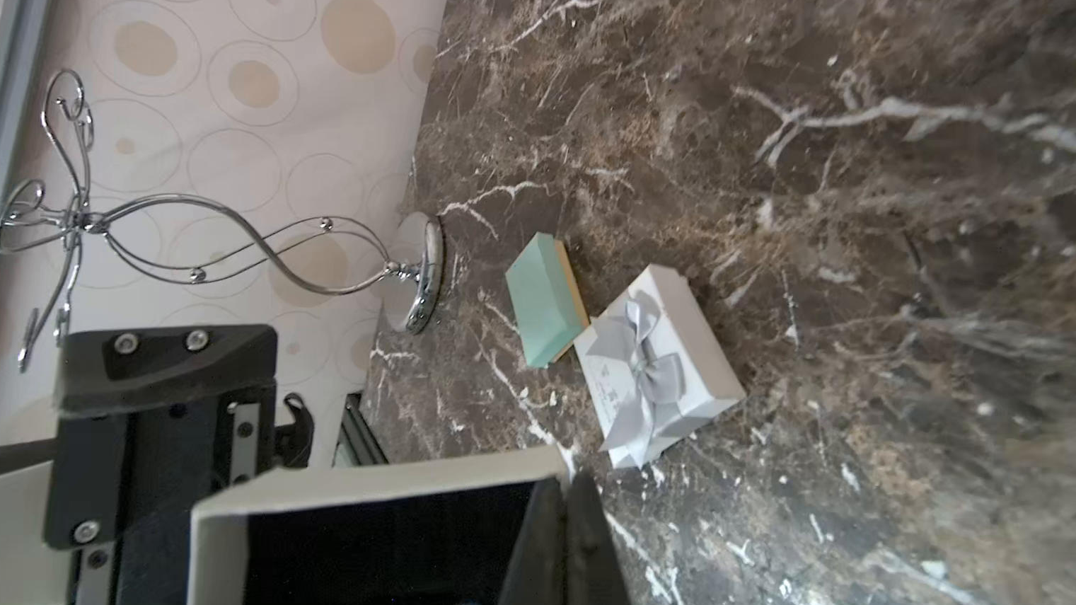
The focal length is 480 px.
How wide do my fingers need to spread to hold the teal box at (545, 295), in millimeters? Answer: Looks like 54 millimeters.
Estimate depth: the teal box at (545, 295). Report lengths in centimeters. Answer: Roughly 34.4 centimeters from the viewpoint.
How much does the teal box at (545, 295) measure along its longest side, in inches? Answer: Estimated 3.3 inches.
